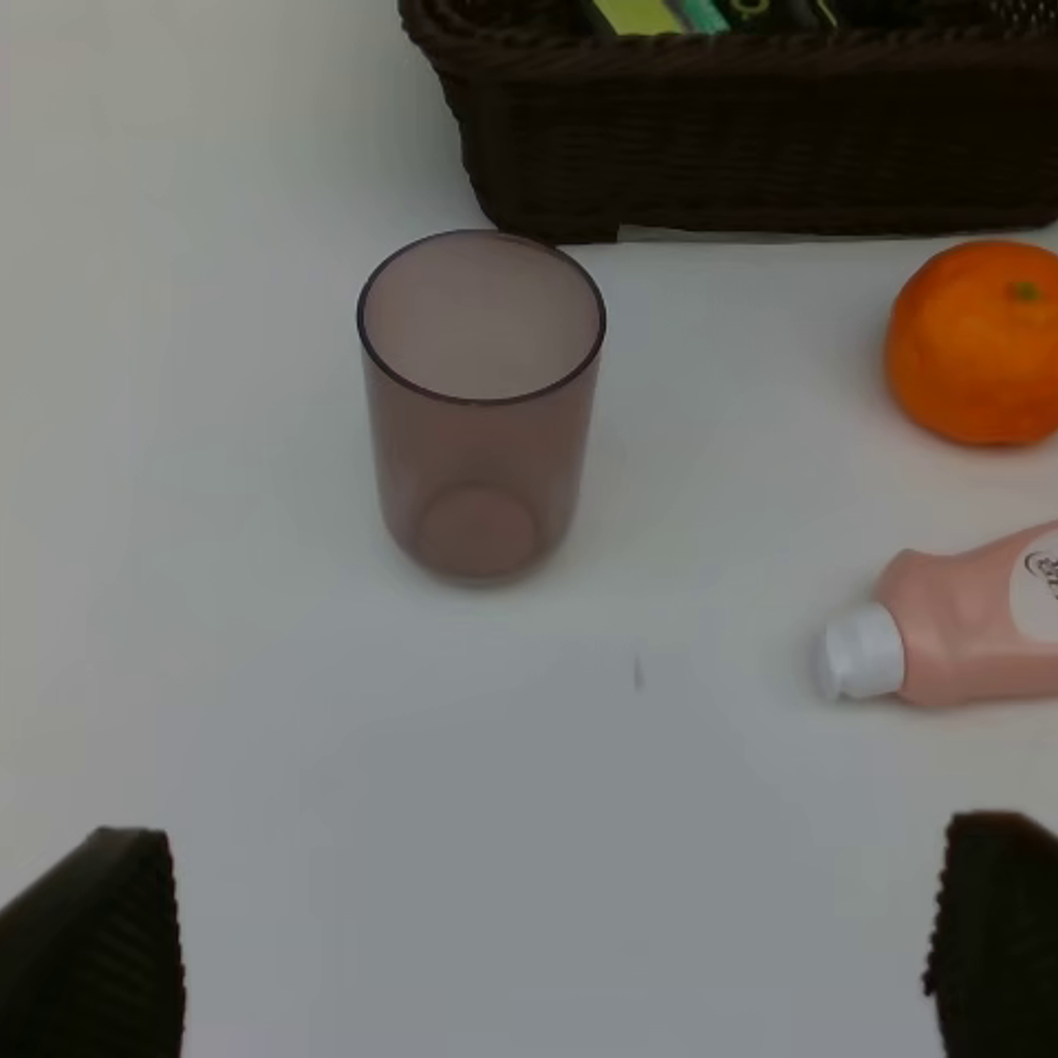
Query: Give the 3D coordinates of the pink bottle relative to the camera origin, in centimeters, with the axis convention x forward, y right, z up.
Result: [39.9, 15.5, -3.3]
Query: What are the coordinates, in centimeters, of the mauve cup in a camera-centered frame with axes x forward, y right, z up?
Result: [35.5, -0.7, 3.2]
